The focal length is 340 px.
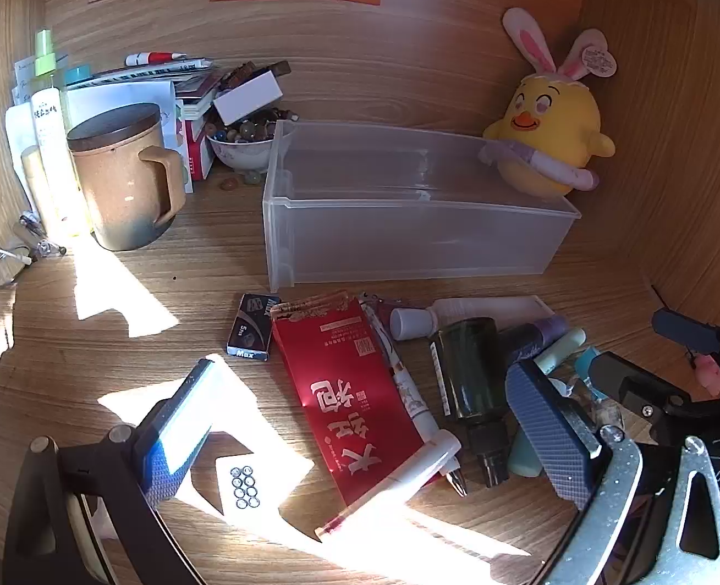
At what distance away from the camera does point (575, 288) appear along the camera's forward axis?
28.7 centimetres

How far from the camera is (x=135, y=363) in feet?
0.605

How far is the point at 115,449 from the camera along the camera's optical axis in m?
0.058

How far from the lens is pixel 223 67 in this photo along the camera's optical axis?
32.8cm

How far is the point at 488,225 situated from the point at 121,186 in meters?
0.289

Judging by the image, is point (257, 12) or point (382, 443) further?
point (257, 12)

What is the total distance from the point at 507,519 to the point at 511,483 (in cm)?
2.3

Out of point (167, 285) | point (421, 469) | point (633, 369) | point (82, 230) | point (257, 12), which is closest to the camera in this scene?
point (633, 369)

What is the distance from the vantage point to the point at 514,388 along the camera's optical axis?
98 mm

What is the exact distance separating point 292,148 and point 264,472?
29.6 centimetres

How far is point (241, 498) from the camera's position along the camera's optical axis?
0.129 meters

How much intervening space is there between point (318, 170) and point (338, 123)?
57 mm

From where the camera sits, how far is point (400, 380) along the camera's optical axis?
0.193m

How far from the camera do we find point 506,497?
0.499 feet

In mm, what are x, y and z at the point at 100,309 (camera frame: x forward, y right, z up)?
(208, -203, -18)

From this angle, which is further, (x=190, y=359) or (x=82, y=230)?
(x=82, y=230)

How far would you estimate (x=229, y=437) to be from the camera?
165 mm

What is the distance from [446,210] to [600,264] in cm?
24.8

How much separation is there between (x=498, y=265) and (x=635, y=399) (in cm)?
19.0

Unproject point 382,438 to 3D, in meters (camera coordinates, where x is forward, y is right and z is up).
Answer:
(0.171, 0.012, -0.079)

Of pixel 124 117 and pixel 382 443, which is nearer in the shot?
pixel 382 443

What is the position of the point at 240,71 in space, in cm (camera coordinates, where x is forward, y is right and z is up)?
(28.3, -12.7, 22.8)

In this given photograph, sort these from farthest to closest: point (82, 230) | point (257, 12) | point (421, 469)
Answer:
point (257, 12) > point (82, 230) > point (421, 469)
